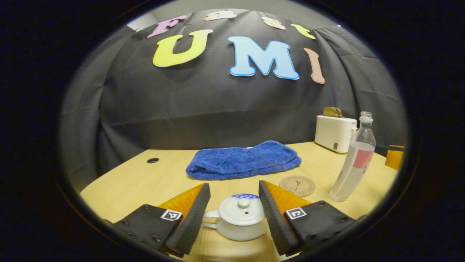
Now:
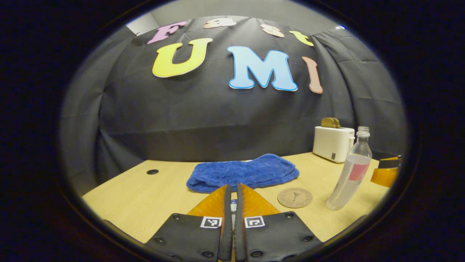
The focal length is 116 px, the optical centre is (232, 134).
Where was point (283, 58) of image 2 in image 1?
[284, 48]
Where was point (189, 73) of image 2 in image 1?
[190, 62]
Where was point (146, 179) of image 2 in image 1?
[146, 168]
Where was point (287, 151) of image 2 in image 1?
[289, 139]
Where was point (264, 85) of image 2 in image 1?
[265, 73]
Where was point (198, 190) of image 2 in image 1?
[197, 176]
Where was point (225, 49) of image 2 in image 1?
[226, 39]
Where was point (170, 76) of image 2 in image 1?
[171, 66]
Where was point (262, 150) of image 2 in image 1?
[263, 138]
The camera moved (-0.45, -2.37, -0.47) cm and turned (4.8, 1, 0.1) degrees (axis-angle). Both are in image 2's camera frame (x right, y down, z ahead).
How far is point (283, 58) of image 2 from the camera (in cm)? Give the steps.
In image 1: (284, 48)
Lens distortion: too large to triangulate
Estimated depth ≈ 51.8 cm
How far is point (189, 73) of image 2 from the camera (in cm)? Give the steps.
In image 1: (190, 62)
Lens distortion: too large to triangulate
Estimated depth ≈ 49.8 cm
